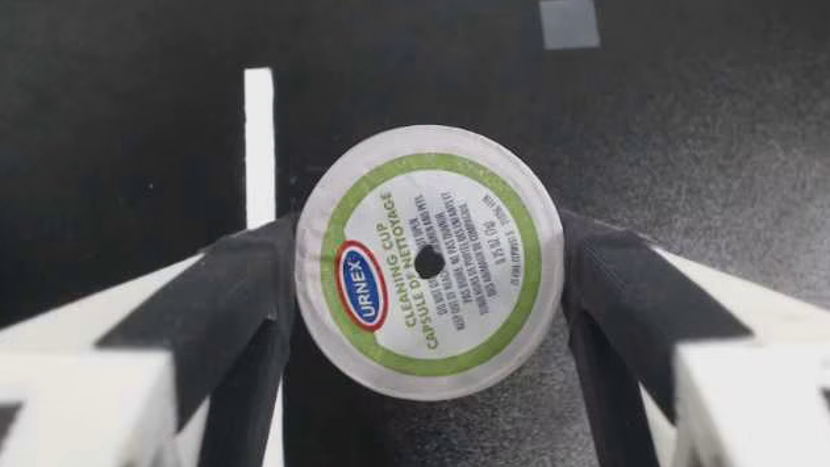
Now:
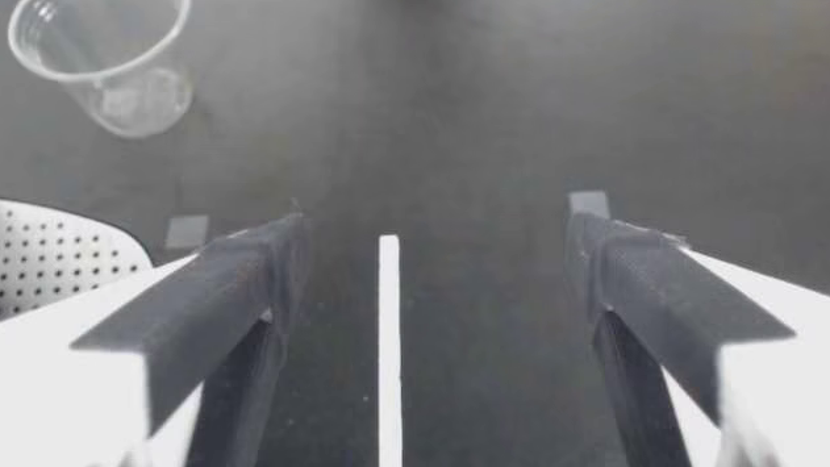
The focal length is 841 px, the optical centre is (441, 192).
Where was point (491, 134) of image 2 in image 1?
out of view
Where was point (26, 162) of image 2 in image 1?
out of view
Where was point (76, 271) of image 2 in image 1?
out of view
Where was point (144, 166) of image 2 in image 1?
out of view
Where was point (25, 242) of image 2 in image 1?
out of view
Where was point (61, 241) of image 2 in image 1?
out of view
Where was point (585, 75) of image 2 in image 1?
out of view
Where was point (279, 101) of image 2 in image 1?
out of view
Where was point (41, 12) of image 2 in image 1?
out of view
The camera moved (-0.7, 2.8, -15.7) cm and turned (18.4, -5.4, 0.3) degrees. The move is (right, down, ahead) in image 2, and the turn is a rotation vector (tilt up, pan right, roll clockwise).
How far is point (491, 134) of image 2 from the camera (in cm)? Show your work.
Same point in image 1: out of view, so can't triangulate
Depth: about 47.8 cm
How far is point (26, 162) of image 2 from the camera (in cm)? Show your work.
Same point in image 1: out of view, so can't triangulate
Depth: about 48.1 cm
